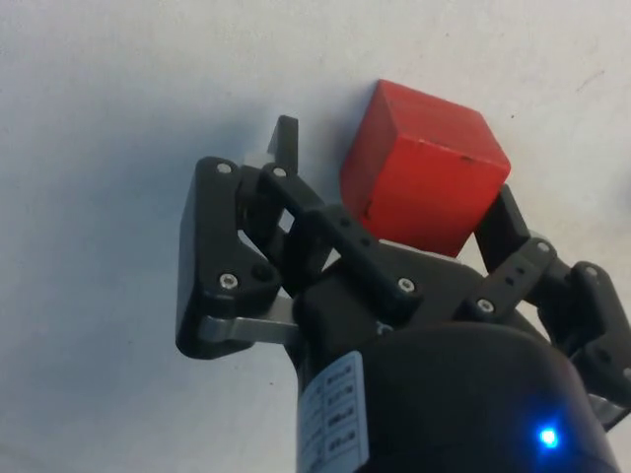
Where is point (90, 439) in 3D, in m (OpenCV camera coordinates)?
(-0.152, 0.129, 0.404)

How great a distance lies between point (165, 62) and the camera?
25.1 cm

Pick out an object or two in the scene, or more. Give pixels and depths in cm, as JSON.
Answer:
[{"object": "cube", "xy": [425, 176], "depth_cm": 22.9}]

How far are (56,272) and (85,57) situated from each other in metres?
0.121

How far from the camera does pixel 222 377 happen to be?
373mm

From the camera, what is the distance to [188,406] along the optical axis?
0.388m

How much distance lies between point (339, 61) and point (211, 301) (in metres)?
0.147

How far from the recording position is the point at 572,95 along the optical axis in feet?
0.875

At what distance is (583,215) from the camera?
0.307m

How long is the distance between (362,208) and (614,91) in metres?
0.128

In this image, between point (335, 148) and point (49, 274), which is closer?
point (335, 148)

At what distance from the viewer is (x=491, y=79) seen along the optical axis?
10.27 inches

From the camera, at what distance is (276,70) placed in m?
0.255

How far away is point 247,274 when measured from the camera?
0.151 m

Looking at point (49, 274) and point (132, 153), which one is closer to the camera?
point (132, 153)

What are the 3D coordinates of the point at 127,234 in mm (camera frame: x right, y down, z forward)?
(-96, -7, 304)

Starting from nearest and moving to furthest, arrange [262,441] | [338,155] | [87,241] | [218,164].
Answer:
[218,164], [338,155], [87,241], [262,441]

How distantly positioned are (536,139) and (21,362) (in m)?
0.310
